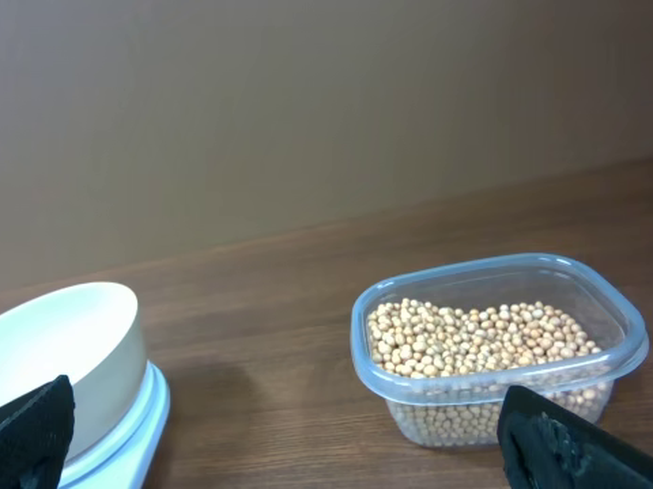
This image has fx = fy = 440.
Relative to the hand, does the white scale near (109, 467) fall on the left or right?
left
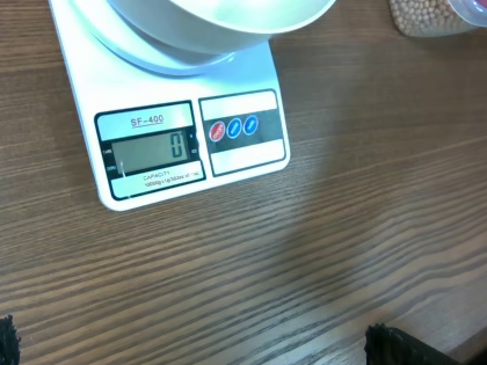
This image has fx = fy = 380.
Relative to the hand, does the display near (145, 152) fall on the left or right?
left
